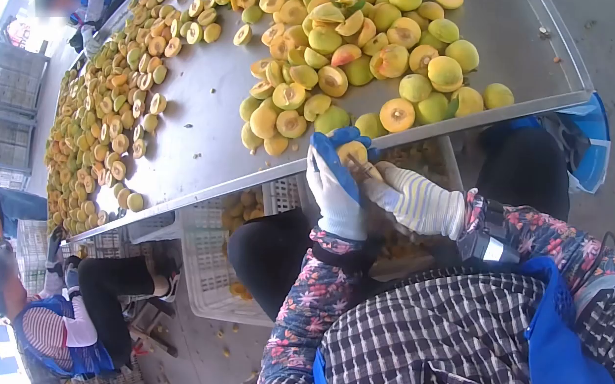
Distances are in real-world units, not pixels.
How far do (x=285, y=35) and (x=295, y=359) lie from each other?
1.875ft

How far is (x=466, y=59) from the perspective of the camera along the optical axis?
1.418 feet

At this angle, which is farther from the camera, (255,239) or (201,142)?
(201,142)

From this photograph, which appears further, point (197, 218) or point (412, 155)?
point (197, 218)

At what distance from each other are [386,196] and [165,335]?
1.510 metres

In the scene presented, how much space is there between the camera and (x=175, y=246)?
4.275ft

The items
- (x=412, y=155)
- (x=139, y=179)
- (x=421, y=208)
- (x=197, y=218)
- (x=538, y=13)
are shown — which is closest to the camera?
(x=421, y=208)

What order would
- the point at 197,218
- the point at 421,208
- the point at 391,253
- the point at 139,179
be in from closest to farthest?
the point at 421,208, the point at 391,253, the point at 139,179, the point at 197,218

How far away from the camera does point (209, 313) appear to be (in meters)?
0.838

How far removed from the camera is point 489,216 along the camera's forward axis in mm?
291

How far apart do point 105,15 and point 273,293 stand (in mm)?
1807

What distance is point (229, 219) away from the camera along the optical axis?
104.8 centimetres

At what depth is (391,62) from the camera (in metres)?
0.453

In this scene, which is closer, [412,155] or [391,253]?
[391,253]

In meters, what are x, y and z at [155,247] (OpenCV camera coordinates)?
(-0.714, 0.252, 1.261)

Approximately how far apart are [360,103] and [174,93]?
0.568 meters

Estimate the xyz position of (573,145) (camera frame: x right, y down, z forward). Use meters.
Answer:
(0.649, -0.117, 0.522)

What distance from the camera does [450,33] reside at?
0.432 meters

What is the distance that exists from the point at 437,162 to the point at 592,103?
1.391 ft

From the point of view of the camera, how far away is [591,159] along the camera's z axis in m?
0.464

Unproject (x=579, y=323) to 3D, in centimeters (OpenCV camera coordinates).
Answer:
(25.0, 12.9, 17.6)

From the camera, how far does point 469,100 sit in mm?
416

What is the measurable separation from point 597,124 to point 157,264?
1.615 meters
